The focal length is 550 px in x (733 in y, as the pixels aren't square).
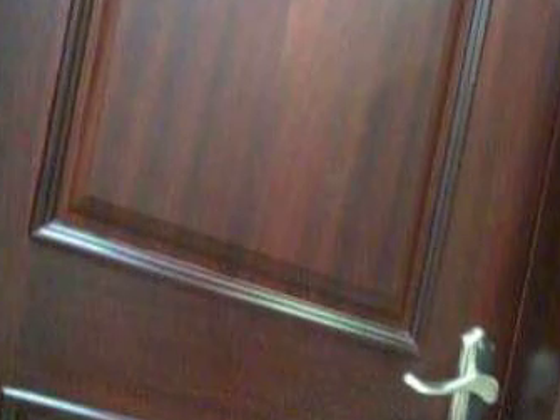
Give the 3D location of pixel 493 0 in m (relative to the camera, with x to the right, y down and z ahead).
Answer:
(0.271, -0.197, 0.692)

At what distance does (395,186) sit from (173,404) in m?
0.335

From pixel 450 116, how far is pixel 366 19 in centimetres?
13.8

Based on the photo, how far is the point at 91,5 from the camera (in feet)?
2.060

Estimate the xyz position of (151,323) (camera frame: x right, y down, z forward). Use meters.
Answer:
(-0.148, 0.099, 0.631)

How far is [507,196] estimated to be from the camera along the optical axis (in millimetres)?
694

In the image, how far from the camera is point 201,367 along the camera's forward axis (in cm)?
63.9

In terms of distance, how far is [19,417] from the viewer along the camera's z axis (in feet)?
1.998

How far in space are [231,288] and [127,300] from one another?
11.8cm

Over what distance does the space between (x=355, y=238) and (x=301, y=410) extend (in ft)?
0.566

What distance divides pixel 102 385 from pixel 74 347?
0.149ft

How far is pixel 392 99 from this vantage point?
0.678 meters

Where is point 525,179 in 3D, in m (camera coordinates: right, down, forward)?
(0.320, -0.030, 0.696)

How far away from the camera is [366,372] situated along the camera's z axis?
2.197ft

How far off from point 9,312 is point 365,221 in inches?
16.38

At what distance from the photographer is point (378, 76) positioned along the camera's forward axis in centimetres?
67.6

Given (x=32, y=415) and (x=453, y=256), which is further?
(x=453, y=256)

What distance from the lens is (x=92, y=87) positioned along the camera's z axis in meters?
0.627

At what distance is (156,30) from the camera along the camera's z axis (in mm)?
638
